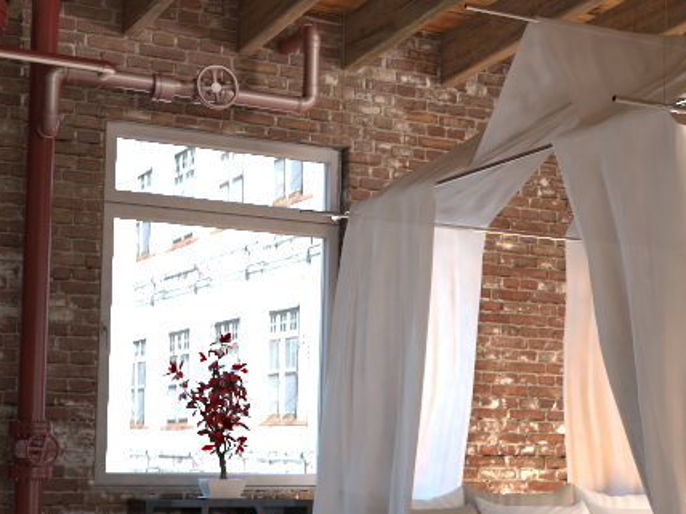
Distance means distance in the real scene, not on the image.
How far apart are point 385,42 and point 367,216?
62.4 inches

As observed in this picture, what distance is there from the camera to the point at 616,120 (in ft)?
14.1

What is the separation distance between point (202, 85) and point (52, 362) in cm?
148

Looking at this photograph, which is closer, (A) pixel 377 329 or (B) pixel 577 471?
(A) pixel 377 329

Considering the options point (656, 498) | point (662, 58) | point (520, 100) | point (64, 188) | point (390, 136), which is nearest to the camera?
point (656, 498)

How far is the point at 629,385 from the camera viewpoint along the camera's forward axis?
426 cm

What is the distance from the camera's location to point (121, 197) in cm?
706

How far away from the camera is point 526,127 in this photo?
5.51m

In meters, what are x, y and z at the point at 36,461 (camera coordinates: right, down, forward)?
(-1.37, 0.92, 6.40)

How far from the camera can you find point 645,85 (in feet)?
15.8

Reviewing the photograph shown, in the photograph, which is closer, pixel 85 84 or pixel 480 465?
pixel 85 84

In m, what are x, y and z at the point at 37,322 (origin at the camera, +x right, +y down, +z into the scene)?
(-1.37, 0.30, 6.49)

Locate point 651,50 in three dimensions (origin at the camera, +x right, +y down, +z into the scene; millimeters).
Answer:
(1097, -735, 5049)

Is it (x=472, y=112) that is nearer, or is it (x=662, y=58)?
(x=662, y=58)

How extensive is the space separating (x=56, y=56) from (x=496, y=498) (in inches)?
107

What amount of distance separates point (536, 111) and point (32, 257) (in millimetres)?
2457

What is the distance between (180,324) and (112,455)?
73 cm

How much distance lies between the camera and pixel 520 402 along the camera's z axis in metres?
7.81

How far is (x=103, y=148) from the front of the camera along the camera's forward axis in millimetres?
6981

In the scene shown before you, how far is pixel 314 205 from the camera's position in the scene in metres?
7.52

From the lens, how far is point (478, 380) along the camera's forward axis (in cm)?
771

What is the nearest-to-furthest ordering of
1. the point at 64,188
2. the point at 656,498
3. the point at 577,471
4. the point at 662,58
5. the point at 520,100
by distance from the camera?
the point at 656,498 < the point at 662,58 < the point at 520,100 < the point at 577,471 < the point at 64,188

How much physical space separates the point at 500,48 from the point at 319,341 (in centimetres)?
177
